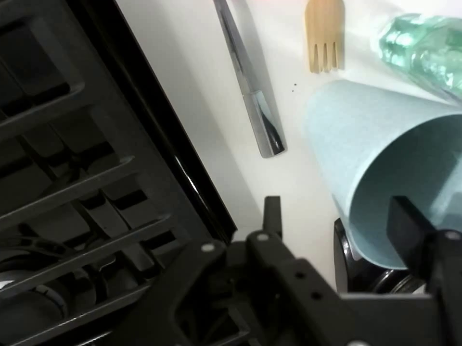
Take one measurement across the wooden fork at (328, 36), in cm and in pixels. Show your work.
Real size ≈ 2.8 cm
Endpoints: (305, 36), (344, 36)
Size in pixels = 344 − 305 = 39 px
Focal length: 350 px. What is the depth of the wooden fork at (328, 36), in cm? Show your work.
Distance from the camera = focal length × real size ÷ size in pixels = 350 × 2.8 ÷ 39 = 25.1 cm
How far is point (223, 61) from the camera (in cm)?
24.2
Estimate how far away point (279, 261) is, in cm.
10.3
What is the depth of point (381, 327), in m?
0.09
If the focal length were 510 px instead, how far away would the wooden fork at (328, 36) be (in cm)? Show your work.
Distance from the camera = focal length × real size ÷ size in pixels = 510 × 2.8 ÷ 39 = 36.6 cm
